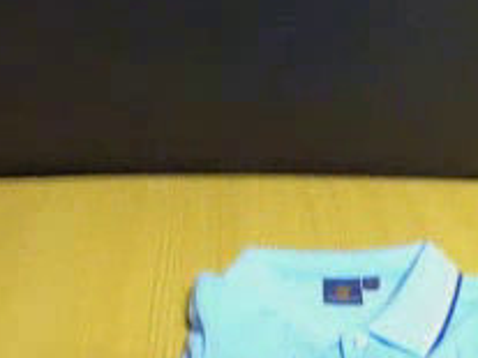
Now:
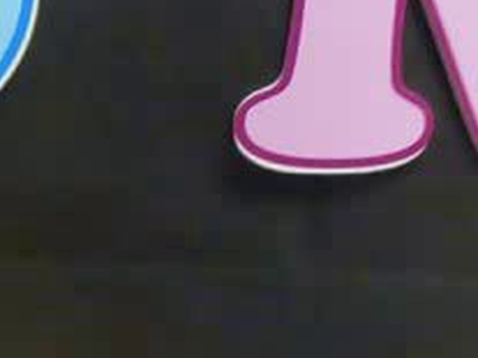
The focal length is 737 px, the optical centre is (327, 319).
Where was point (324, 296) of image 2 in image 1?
out of view
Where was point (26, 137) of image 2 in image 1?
out of view
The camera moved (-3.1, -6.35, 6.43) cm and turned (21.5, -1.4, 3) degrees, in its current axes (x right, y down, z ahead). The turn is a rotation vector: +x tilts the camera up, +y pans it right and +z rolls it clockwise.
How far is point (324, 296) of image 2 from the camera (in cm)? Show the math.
Same point in image 1: out of view, so can't triangulate
Estimated depth ≈ 46.5 cm
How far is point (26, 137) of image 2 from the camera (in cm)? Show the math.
Same point in image 1: out of view, so can't triangulate
Estimated depth ≈ 38.1 cm
